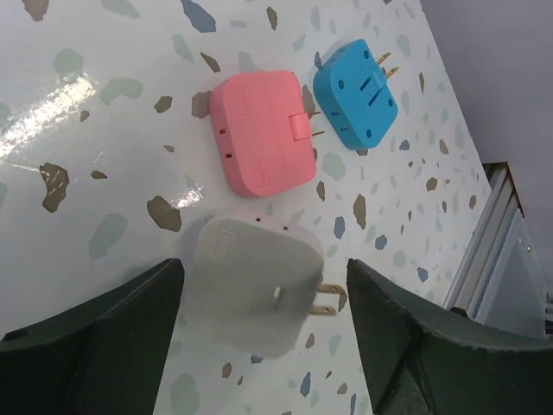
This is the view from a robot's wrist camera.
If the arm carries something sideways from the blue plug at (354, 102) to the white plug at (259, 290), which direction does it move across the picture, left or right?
Left.
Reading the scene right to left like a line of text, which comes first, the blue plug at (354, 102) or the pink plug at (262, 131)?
The blue plug.
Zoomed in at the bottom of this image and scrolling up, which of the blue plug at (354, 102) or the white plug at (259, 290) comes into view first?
The white plug.
